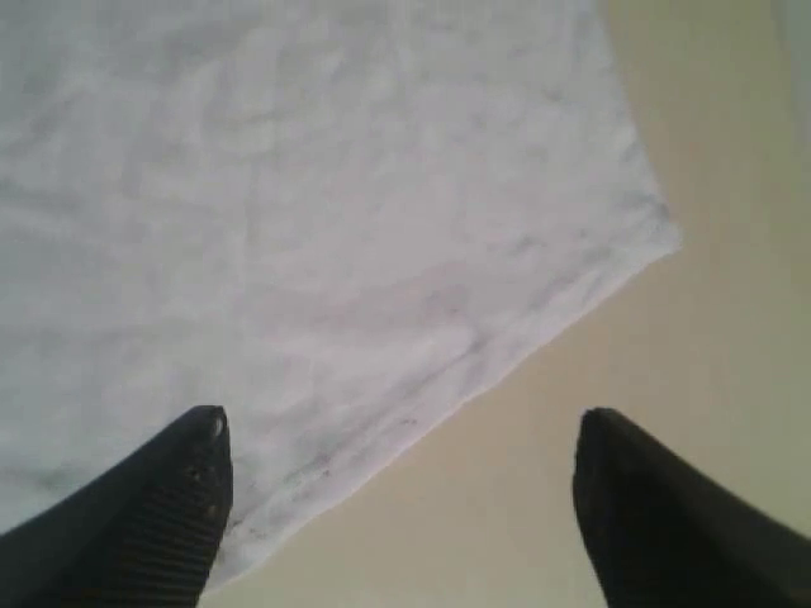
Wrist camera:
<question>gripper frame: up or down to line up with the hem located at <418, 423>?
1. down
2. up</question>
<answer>1</answer>
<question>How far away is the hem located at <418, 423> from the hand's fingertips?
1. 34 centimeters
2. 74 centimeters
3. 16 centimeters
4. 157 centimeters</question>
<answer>3</answer>
